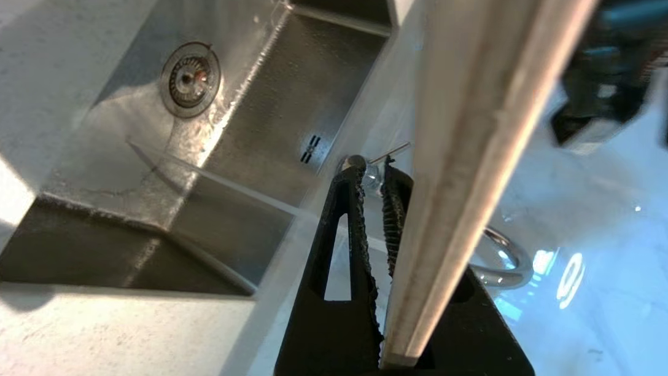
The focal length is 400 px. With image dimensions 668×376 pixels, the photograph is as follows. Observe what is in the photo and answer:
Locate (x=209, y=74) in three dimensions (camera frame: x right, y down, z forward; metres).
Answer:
(-0.191, -0.172, 0.604)

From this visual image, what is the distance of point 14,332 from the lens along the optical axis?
10.26 inches

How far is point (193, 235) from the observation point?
625 mm

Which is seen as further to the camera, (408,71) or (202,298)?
(408,71)

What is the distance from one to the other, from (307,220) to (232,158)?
167mm

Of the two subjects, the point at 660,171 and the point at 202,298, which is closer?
the point at 202,298

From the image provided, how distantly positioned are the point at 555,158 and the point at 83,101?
26.57 inches

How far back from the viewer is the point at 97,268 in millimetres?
364

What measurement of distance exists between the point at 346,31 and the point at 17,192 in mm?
564

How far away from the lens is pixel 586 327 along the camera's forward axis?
57.1cm

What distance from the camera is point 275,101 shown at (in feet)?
2.18

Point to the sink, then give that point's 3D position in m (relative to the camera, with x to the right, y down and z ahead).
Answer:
(287, 125), at (-0.077, -0.101, 0.648)

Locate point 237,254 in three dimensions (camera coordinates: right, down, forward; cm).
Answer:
(-14.8, 10.3, 60.3)

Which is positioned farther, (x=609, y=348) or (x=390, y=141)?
(x=390, y=141)

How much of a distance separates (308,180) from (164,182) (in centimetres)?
22.0

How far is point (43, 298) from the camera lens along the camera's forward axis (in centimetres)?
26.8

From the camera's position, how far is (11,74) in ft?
0.67

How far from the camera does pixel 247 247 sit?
0.60m
